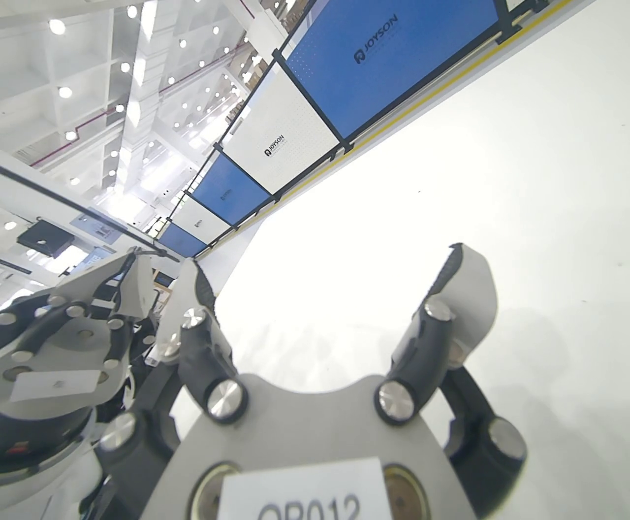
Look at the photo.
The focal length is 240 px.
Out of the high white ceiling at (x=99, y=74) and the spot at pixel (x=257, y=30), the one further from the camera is the spot at pixel (x=257, y=30).
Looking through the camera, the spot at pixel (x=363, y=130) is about 7.4 ft away.
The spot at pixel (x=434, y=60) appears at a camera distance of 5.7 ft.
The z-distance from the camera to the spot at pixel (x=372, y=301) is 0.8 ft.
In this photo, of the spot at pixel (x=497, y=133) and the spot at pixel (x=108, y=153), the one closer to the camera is the spot at pixel (x=497, y=133).
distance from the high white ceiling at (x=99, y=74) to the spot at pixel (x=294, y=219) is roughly 25.8 ft
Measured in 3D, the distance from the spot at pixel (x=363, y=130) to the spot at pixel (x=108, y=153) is 22.2 ft.
